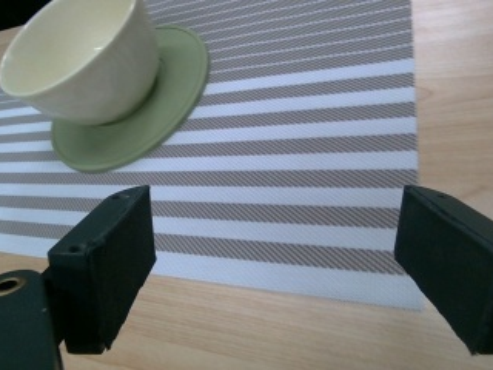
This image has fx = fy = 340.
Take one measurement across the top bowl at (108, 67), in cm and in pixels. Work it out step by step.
Physical size ≈ 12.2 cm
Edge pixels: (0, 62), (157, 62)
Size in the image = 157 − 0 = 157 px
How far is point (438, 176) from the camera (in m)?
0.170
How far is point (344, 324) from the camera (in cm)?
15.4
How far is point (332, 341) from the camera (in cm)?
15.3
